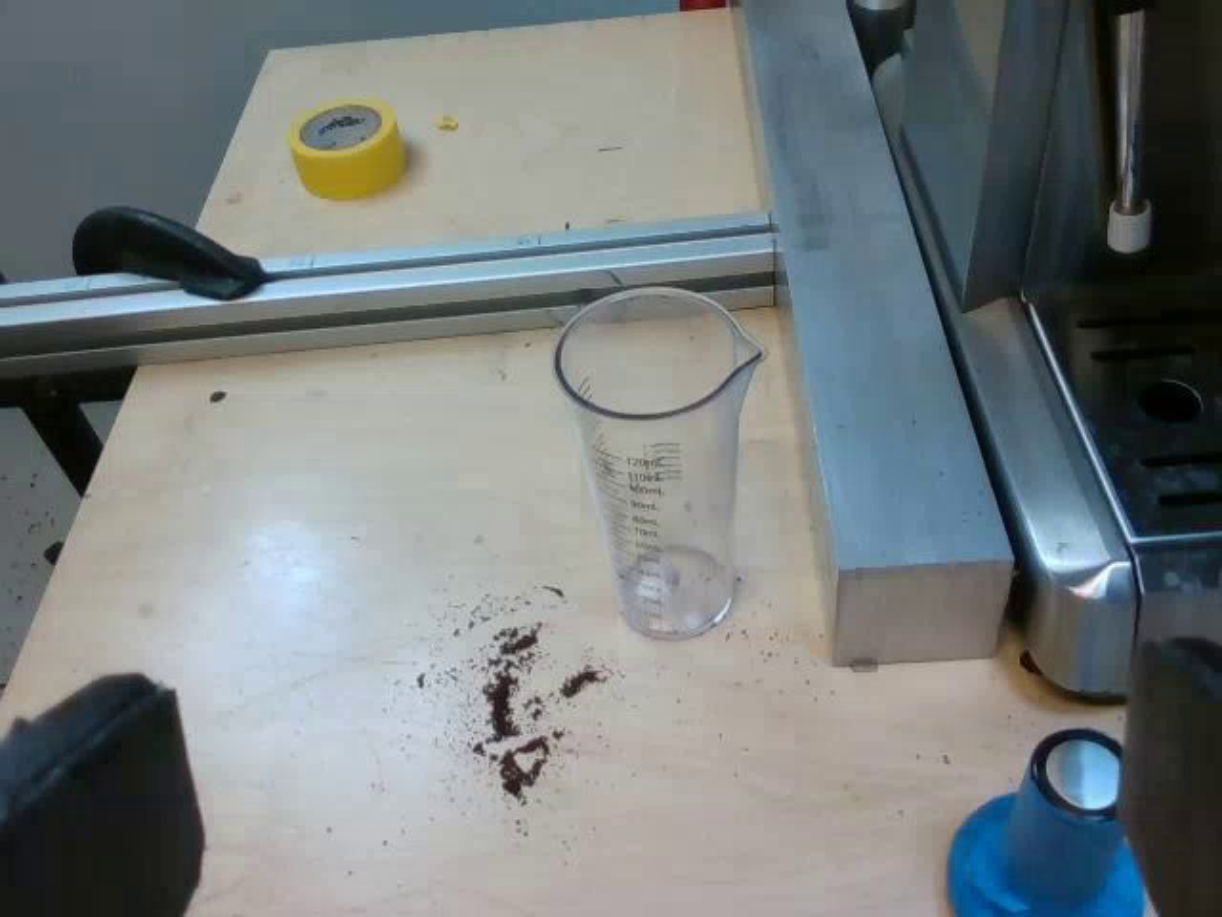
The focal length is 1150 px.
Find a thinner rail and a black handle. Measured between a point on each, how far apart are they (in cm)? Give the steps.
Thinner rail: pixel (382, 287), depth ~ 49.5 cm
Black handle: pixel (163, 249), depth ~ 50.3 cm
Offset in the image plane ~ 9.7 cm
Depth offset = 50.3 - 49.5 = 0.8 cm
Distance = sqrt(offset in the image plane**2 + depth offset**2) = sqrt(9.7**2 + 0.8**2) = 9.7 cm
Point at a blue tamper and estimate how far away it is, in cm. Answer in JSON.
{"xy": [1060, 841], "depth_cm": 27.0}
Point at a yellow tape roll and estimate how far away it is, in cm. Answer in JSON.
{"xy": [348, 148], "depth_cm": 58.6}
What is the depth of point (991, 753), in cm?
35.4
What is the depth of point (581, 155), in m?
0.602
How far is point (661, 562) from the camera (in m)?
0.359
